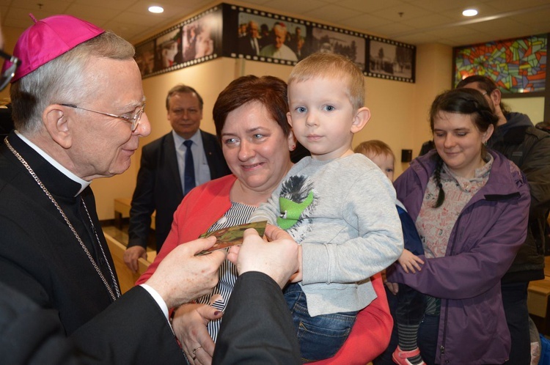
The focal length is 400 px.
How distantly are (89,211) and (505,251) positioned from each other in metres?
2.00

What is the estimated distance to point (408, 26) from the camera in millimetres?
7680

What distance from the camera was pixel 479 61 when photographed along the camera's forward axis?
349 inches

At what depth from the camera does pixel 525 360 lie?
2.34m

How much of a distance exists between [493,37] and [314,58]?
8.51 meters

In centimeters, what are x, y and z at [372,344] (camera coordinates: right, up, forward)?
(36, -61, 150)

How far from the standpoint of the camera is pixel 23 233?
1047 millimetres

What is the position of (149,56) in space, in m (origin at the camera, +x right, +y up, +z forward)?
(-2.76, 2.77, 8.77)

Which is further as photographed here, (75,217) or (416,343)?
(416,343)

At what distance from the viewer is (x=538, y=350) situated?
2.60m

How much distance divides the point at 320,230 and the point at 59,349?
878 mm

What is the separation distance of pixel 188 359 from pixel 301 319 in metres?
0.50

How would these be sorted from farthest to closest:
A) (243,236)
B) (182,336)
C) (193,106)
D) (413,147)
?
1. (413,147)
2. (193,106)
3. (182,336)
4. (243,236)

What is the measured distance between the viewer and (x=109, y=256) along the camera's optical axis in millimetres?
1611

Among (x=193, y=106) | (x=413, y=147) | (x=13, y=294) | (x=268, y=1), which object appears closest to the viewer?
(x=13, y=294)

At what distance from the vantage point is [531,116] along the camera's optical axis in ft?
27.0

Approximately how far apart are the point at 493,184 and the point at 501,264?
420 millimetres

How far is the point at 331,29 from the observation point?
24.6 ft

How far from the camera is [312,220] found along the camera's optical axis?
4.82 feet

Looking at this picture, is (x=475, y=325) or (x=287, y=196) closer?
(x=287, y=196)

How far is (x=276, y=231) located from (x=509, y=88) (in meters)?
8.98

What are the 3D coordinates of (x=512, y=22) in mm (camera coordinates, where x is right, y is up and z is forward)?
(4318, 2916, 7281)

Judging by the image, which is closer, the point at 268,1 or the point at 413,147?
the point at 268,1
